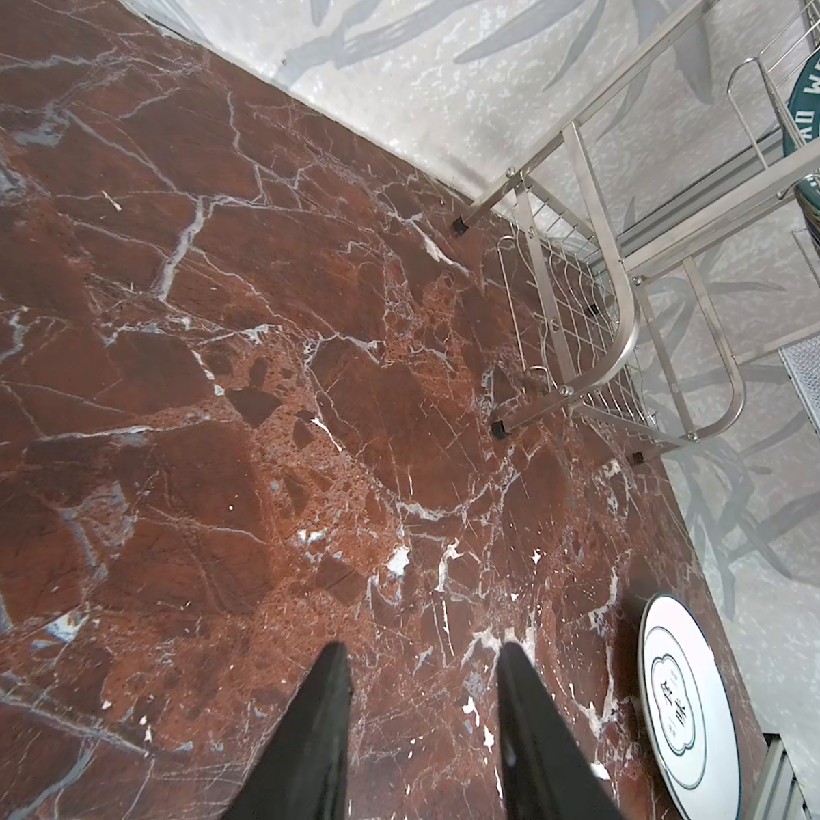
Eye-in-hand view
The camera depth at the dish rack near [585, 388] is 37 centimetres.
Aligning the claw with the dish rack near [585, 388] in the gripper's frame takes 13 centimetres to the right and 6 centimetres down.
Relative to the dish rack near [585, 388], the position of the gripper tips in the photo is lower.
